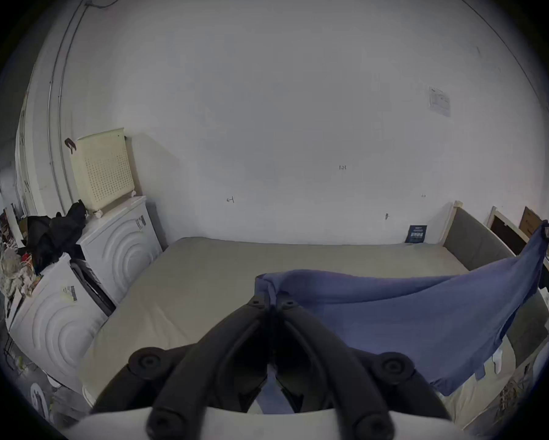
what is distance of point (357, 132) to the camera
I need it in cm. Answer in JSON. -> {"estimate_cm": 76.4}
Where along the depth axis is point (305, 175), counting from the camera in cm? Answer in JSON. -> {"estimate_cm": 90.6}
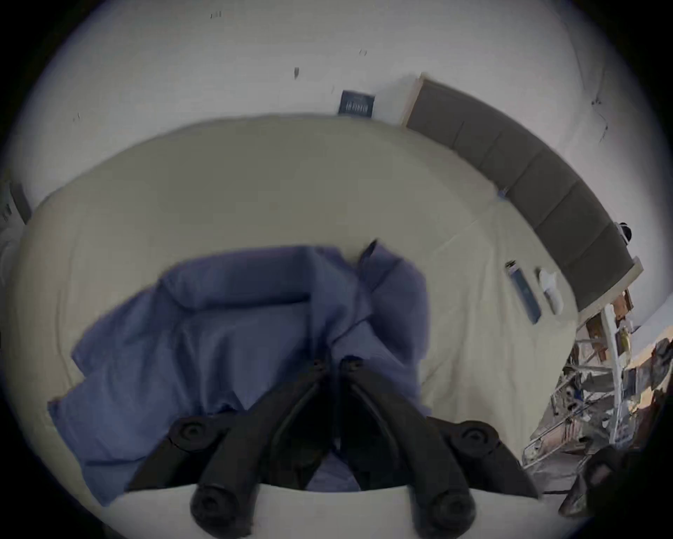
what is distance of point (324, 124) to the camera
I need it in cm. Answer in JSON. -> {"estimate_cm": 55.1}
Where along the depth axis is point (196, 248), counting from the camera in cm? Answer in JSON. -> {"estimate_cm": 19.3}
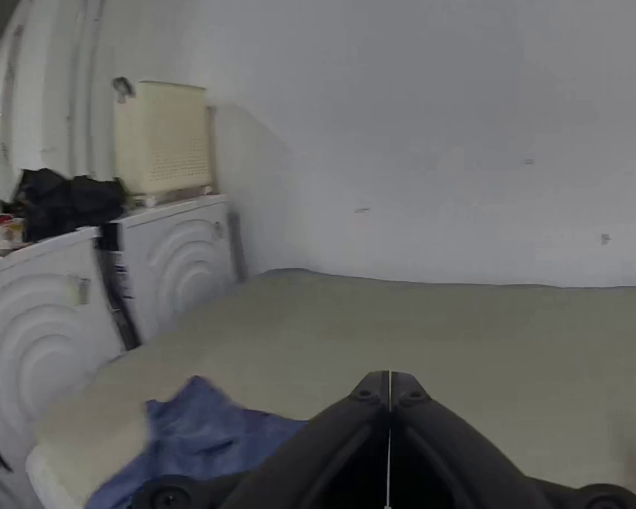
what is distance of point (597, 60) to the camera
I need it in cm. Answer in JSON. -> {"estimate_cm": 68.5}
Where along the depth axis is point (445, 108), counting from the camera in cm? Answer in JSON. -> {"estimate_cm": 99.8}
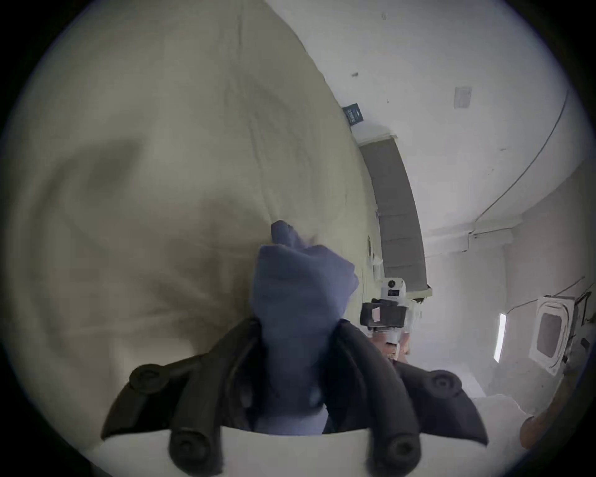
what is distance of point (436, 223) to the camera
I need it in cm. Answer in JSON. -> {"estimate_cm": 333.6}
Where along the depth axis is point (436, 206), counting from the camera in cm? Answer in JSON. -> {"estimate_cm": 244.8}
